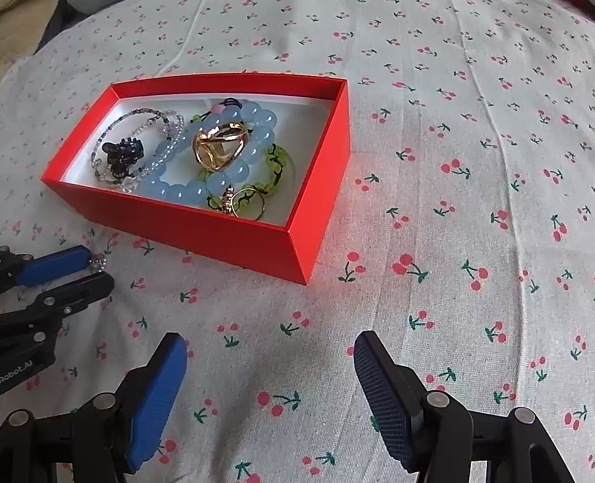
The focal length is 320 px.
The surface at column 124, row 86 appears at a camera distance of 188 millimetres.
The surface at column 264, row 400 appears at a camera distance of 129 millimetres.
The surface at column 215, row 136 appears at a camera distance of 147 millimetres.
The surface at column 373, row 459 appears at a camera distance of 109 millimetres.
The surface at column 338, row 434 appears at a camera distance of 117 millimetres.
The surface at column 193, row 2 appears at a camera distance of 309 millimetres.
